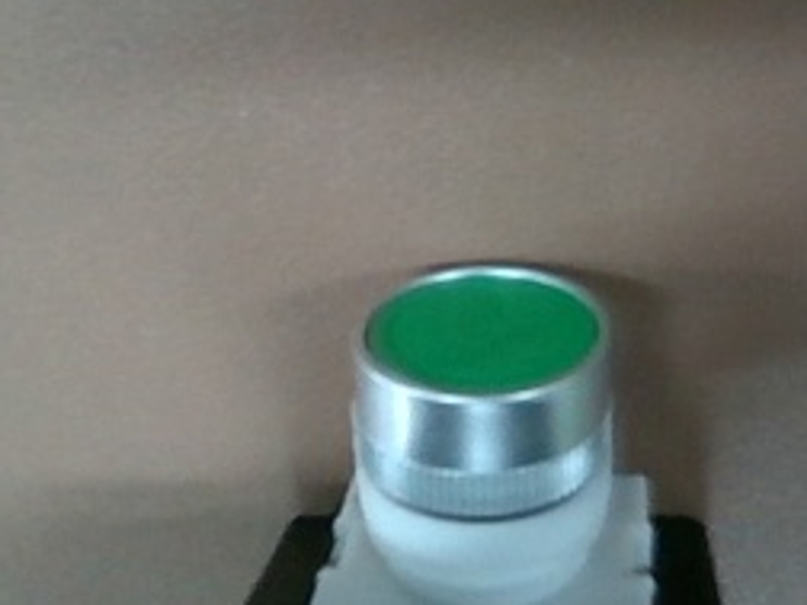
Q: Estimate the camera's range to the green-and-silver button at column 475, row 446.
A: The green-and-silver button at column 475, row 446 sits about 12.0 centimetres away.
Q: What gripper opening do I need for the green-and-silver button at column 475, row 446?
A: It measures about 2.6 centimetres.
